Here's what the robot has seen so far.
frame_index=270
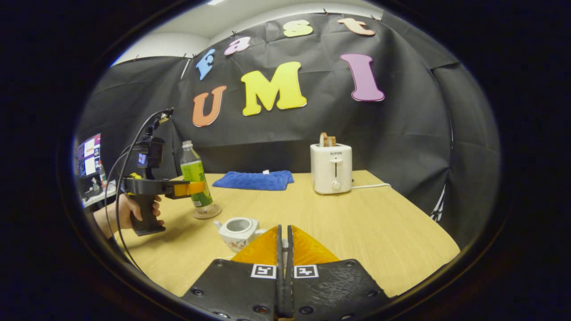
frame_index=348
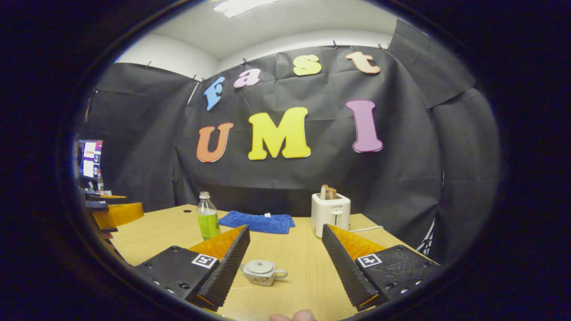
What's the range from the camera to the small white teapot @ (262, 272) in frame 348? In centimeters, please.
20.6
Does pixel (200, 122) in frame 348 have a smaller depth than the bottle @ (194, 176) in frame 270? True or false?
false
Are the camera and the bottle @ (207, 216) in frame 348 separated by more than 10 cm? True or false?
true
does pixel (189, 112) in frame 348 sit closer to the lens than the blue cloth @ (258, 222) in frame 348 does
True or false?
false
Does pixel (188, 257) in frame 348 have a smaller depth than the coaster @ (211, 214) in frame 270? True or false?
true
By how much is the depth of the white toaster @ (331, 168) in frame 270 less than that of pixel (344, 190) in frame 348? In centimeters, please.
25.3
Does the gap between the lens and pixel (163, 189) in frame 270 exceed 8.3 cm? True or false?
true
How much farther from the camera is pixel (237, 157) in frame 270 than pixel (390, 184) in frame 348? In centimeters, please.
24.1
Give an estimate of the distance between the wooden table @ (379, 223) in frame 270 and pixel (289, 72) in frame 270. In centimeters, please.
81.5
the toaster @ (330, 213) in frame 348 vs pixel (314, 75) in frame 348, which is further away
pixel (314, 75) in frame 348
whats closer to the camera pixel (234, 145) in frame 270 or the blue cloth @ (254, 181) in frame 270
blue cloth @ (254, 181) in frame 270
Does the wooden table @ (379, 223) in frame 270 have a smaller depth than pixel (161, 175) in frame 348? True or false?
true
